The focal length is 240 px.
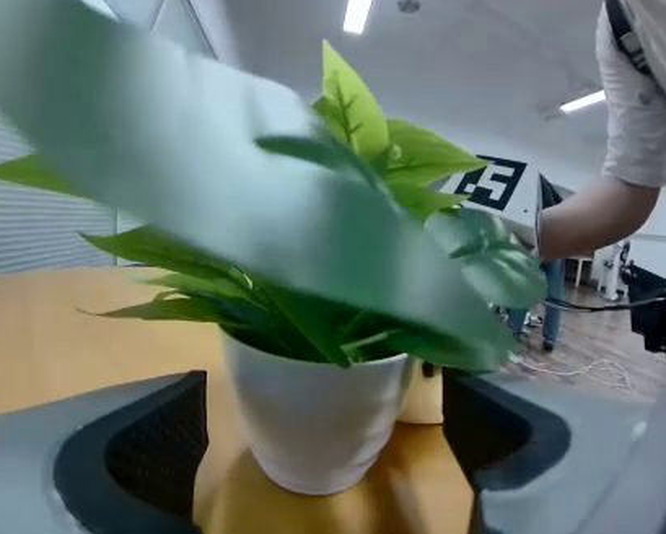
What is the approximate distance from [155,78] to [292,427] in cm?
13.1

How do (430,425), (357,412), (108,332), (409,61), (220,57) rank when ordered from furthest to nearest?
1. (409,61)
2. (220,57)
3. (108,332)
4. (430,425)
5. (357,412)

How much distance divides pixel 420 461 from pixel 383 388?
11.0 centimetres

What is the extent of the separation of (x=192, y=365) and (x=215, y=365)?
0.075 ft

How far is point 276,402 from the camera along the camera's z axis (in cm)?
8.4

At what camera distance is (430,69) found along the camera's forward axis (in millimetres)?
2768

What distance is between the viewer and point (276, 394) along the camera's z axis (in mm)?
82

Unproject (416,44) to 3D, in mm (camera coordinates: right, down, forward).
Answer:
(1154, -3041, 2549)

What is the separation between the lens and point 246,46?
2.33 meters

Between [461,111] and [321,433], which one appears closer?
[321,433]

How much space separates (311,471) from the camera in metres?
0.10

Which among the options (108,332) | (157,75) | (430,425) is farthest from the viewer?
(108,332)

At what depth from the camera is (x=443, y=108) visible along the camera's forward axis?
10.009 ft

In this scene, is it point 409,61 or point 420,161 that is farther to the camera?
point 409,61

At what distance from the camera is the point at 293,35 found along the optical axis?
248.9 centimetres

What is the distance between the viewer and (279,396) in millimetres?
82

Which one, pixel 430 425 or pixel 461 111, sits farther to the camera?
pixel 461 111

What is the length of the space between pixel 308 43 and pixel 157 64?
395.2 centimetres

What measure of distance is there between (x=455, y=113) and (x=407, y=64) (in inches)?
39.34

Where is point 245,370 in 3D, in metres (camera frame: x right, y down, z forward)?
(-0.033, 0.039, 0.086)

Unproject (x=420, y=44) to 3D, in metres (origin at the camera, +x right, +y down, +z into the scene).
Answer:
(1.221, -3.040, 2.537)

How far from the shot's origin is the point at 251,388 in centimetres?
8.7

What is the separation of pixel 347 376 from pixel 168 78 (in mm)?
112
